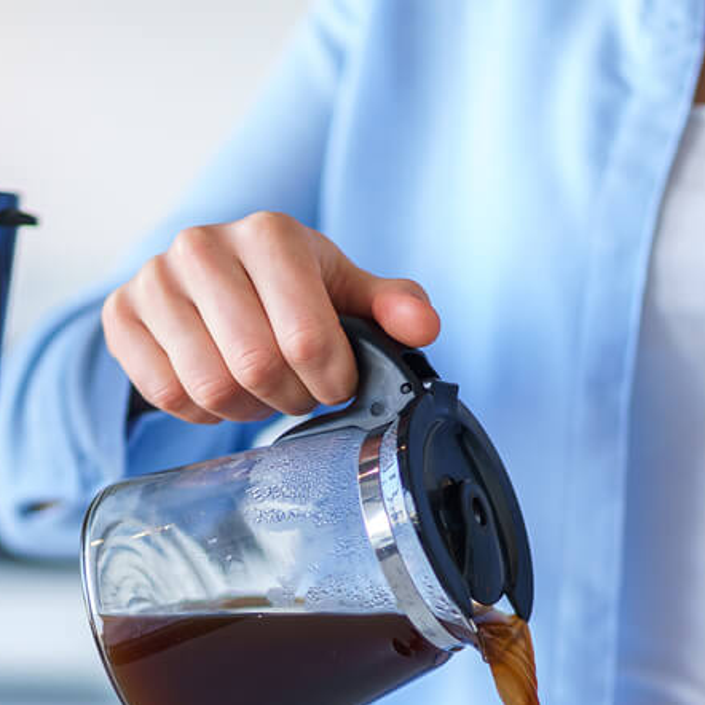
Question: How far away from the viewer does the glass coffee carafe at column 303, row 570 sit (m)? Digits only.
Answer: 0.947

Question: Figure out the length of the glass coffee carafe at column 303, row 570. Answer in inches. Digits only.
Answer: 5.9

